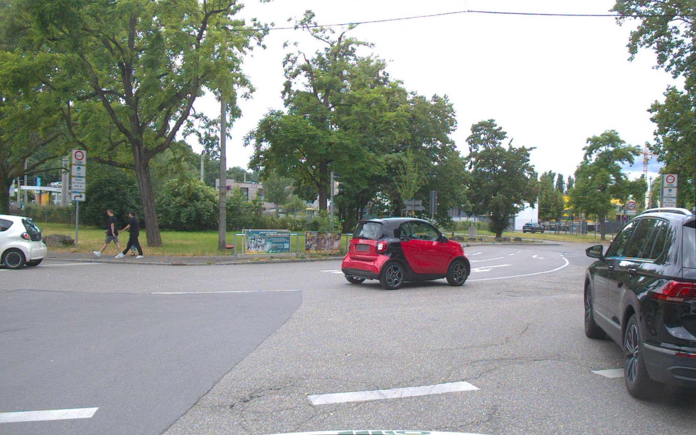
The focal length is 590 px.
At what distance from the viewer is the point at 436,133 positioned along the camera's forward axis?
48.8m

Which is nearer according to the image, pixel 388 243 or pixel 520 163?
pixel 388 243

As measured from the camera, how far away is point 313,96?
29.7m

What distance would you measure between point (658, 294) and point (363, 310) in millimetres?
5589

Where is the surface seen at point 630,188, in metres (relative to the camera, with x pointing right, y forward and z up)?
(33.38, 70.55, 2.96)

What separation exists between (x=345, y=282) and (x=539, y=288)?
14.6ft

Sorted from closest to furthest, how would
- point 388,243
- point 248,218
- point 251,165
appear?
point 388,243
point 251,165
point 248,218

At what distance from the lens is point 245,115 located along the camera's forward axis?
26.0 meters

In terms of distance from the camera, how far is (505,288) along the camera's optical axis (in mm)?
13304

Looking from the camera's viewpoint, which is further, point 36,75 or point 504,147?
point 504,147

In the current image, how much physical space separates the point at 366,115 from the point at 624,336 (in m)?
24.3

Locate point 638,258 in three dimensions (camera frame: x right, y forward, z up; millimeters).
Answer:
(2843, 5837, -419)

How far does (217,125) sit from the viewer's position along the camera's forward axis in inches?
1125

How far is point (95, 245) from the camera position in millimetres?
25564

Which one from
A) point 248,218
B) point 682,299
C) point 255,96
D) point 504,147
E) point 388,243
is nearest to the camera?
point 682,299

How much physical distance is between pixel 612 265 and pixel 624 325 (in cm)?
103

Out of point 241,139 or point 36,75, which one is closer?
point 36,75

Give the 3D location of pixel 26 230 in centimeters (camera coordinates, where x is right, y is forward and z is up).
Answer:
(-908, 1623, -42)

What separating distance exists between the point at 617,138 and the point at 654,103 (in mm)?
39058

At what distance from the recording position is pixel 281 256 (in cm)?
2326

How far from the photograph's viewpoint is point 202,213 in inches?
1732

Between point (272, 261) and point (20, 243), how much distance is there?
9.02 m

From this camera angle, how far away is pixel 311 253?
24160 mm
